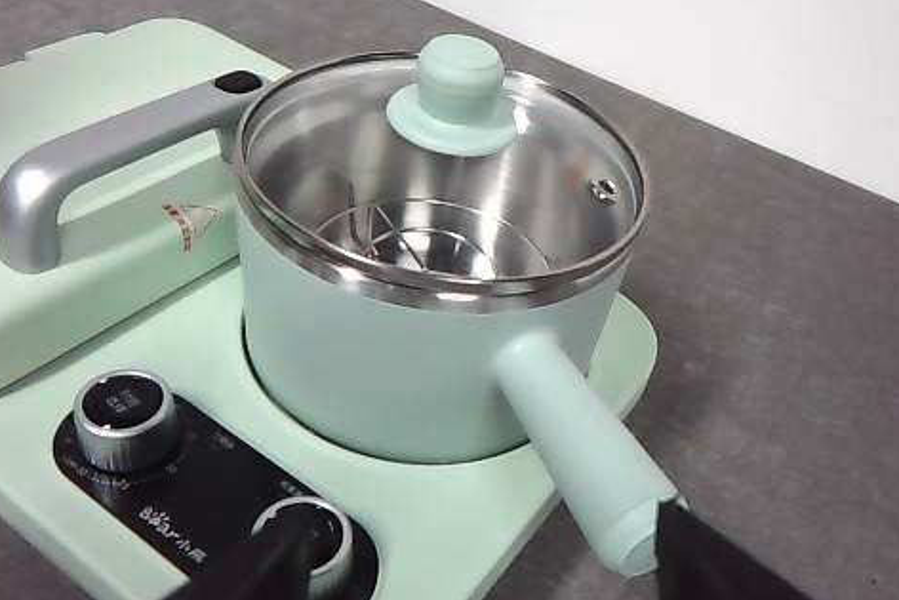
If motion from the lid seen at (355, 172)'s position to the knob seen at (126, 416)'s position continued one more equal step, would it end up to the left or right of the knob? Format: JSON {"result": "left"}
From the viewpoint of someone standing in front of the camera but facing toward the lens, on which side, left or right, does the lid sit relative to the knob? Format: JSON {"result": "left"}
